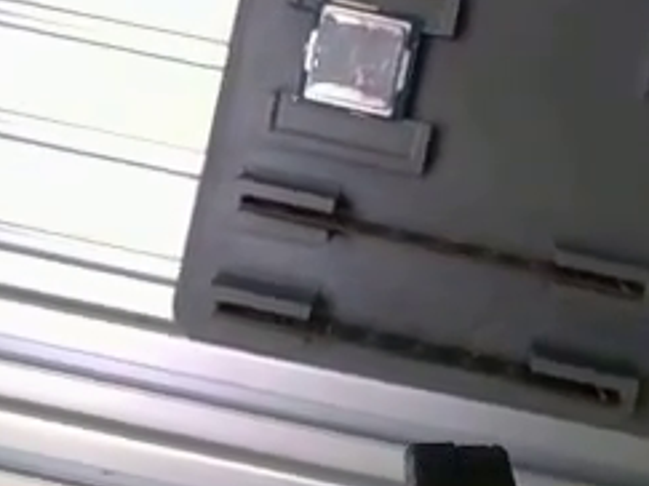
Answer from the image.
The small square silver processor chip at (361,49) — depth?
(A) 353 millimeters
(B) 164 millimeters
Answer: A
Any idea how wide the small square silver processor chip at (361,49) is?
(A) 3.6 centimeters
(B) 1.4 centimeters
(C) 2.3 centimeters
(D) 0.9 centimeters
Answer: A
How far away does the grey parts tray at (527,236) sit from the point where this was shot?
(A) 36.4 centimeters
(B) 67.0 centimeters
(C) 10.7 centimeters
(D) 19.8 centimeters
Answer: A
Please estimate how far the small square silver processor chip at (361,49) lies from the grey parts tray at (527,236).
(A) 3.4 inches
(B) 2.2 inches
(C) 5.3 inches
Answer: A
